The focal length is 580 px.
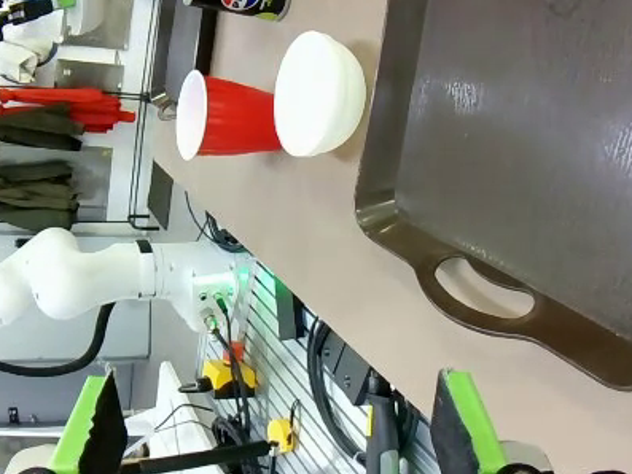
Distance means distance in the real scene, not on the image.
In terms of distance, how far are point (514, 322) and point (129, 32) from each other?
4.129m

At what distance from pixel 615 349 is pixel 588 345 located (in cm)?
1.6

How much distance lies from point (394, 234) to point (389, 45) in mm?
147

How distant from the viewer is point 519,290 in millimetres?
348

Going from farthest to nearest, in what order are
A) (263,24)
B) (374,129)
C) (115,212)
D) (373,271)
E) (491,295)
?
1. (115,212)
2. (263,24)
3. (373,271)
4. (374,129)
5. (491,295)

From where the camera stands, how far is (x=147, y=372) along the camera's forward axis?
4.584 m

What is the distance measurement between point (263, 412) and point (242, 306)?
0.678ft

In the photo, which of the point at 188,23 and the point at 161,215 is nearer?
the point at 188,23

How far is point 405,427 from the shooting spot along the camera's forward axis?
0.656 metres

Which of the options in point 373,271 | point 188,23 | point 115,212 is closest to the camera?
point 373,271

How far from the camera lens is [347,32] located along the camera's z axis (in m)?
0.523

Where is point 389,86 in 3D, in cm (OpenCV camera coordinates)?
(5.9, -11.7, 44.0)

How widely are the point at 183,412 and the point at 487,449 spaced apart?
3.943ft

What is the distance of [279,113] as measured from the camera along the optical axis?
1.779ft

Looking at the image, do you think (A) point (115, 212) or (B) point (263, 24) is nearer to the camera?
(B) point (263, 24)

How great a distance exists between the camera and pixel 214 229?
44.03 inches

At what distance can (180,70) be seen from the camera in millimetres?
981

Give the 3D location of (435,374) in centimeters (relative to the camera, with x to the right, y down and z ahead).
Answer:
(9.1, 10.3, 41.9)

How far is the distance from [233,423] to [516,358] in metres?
0.796

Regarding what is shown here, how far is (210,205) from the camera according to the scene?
2.804 ft

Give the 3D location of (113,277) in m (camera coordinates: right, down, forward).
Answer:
(-0.364, 0.075, 0.996)

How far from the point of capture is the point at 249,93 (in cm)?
61.5
